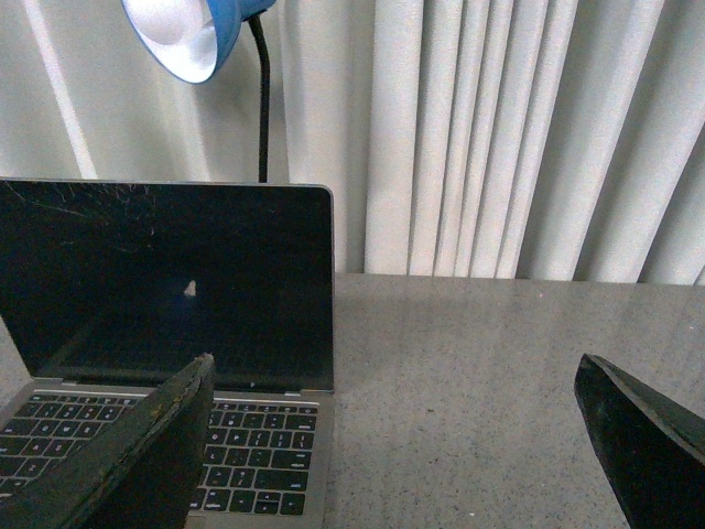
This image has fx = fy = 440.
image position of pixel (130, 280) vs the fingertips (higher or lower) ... higher
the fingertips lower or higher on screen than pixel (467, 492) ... higher
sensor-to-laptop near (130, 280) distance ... 14.5in
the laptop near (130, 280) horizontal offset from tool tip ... left 7.7in
